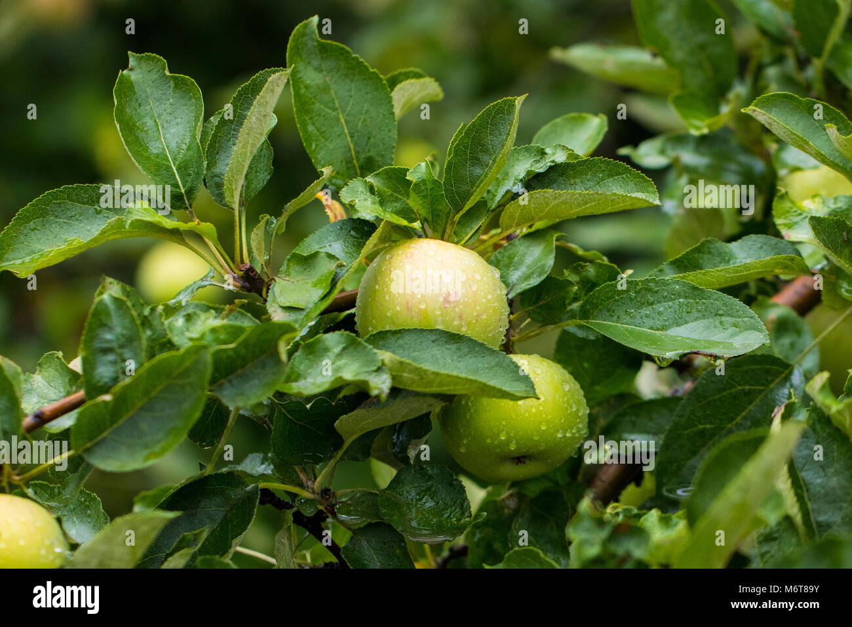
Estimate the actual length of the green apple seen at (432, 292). 0.065 m.
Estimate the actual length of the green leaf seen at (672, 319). 0.087 m.
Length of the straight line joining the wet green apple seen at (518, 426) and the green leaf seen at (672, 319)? Somewhere around 0.087 m.
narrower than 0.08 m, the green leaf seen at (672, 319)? Yes
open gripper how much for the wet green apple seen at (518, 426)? I'd estimate 0.068 m.
